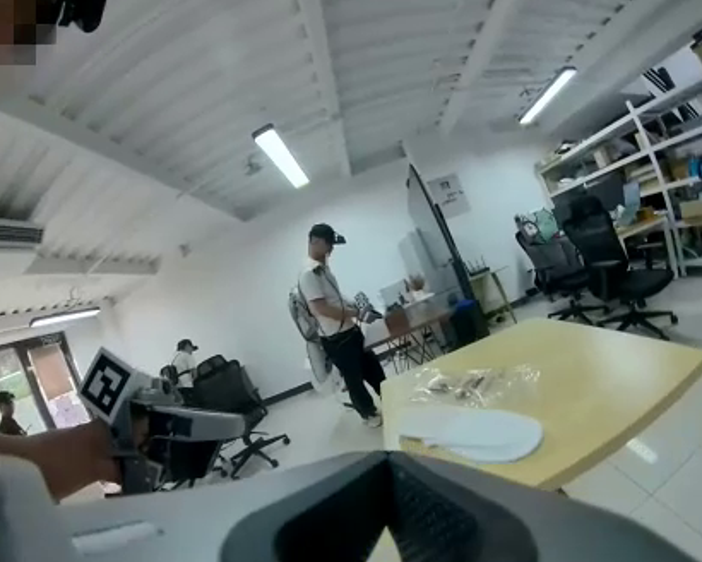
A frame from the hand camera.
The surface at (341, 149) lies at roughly 3.14 m from the camera.
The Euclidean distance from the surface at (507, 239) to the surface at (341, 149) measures 2.59 m.
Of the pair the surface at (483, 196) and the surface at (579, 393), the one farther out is the surface at (483, 196).
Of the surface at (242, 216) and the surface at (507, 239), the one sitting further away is the surface at (242, 216).
